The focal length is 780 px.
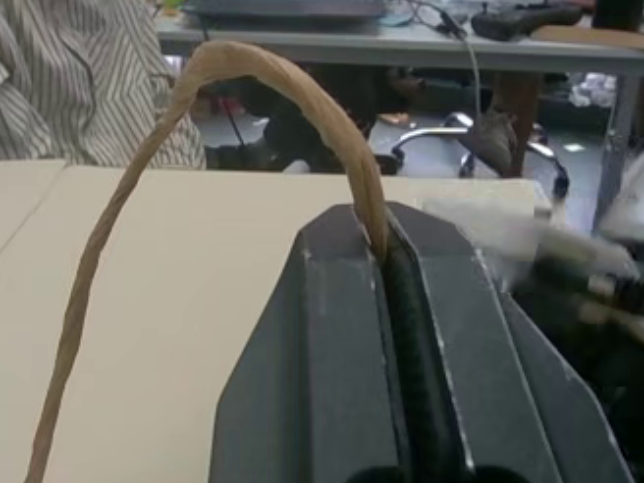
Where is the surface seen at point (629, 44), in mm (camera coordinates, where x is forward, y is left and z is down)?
(1149, -454, -295)

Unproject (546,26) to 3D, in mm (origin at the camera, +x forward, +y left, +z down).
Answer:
(1228, -356, -345)

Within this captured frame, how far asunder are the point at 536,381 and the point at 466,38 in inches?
46.31

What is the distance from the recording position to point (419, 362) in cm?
7.0

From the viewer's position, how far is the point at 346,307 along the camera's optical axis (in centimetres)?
7.1

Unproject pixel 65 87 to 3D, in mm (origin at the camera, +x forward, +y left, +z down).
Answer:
(970, 332, -199)

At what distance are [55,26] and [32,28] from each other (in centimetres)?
3.7

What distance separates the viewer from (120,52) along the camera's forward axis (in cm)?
103.5

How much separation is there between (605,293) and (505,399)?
0.663 feet

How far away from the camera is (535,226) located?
0.856 ft

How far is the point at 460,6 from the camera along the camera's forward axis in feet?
4.367

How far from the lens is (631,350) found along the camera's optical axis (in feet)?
0.844

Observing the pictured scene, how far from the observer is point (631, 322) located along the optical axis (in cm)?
25.4

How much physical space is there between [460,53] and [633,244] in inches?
37.71

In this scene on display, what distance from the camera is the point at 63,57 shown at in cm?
95.7

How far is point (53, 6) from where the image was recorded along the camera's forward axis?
3.086 ft
